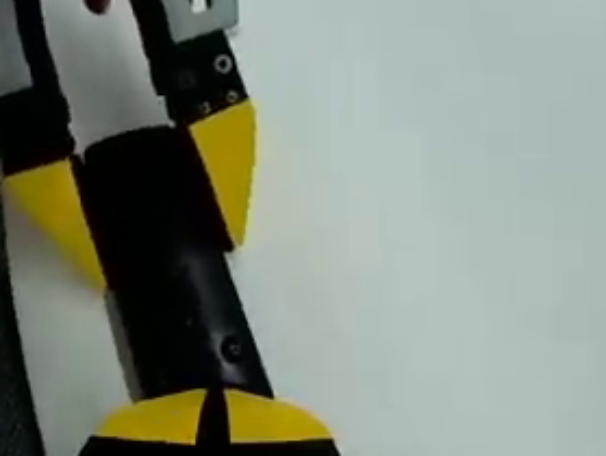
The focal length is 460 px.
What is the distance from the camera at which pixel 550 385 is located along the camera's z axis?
0.536 feet

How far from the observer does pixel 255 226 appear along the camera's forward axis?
0.166m

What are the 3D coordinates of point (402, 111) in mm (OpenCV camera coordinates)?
(46, -50, 197)

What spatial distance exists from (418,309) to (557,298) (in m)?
0.070

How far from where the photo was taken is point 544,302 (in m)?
0.176

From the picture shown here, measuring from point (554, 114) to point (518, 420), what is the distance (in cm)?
15.3

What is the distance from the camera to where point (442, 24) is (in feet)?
0.739

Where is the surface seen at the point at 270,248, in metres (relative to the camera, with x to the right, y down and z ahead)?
(-0.012, 0.007, 0.164)

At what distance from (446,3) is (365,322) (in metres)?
0.185

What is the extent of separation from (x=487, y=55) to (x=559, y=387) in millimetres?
167

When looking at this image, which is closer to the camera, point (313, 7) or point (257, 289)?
point (257, 289)

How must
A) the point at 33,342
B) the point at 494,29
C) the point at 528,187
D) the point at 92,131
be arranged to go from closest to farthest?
the point at 33,342 → the point at 92,131 → the point at 528,187 → the point at 494,29

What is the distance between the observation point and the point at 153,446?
80 mm

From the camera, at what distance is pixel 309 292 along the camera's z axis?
0.161 metres

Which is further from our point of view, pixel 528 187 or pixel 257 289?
pixel 528 187

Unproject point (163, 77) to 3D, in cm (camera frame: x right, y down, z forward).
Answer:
(-4.1, -4.5, 12.6)

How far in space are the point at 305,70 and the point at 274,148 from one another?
0.044m

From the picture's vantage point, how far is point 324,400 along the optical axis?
0.487 feet

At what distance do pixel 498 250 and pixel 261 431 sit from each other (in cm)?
13.0

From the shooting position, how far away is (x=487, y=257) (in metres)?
0.178

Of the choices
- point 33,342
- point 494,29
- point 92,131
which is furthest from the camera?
point 494,29

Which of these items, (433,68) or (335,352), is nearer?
(335,352)

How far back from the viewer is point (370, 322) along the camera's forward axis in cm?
16.1
